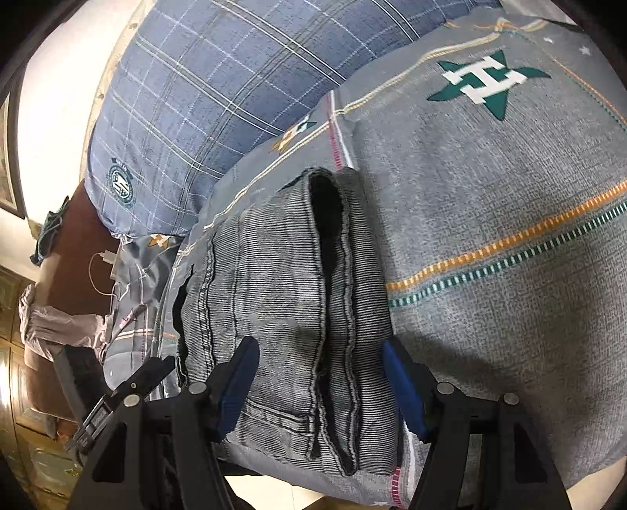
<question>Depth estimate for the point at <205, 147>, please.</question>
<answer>0.418 m</answer>
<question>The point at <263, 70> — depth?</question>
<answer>0.292 m</answer>
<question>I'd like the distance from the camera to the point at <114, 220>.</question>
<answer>0.599 m</answer>
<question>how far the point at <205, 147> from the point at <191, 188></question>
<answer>0.123 m</answer>
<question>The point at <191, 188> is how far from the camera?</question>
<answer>0.501 m</answer>
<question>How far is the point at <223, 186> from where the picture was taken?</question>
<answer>0.432 m</answer>
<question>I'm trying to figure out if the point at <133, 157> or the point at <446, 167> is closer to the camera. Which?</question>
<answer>the point at <446, 167></answer>
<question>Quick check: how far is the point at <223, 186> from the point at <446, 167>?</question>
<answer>0.412 m</answer>
